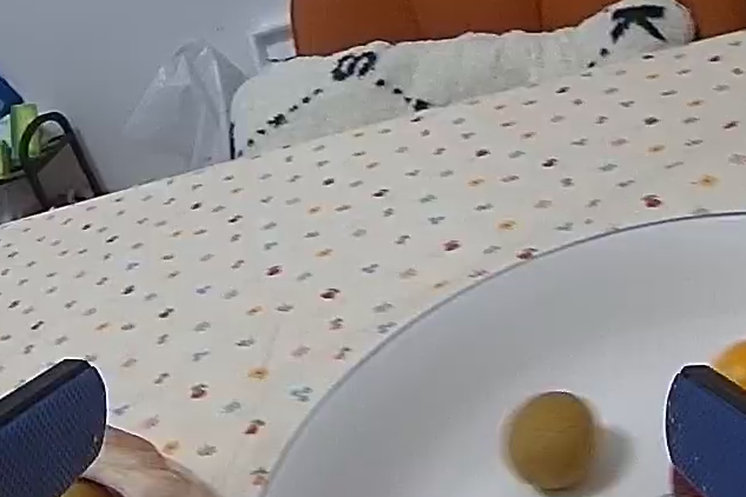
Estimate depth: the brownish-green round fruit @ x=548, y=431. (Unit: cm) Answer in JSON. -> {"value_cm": 22.3}
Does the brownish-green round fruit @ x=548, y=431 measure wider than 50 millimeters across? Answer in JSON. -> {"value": false}
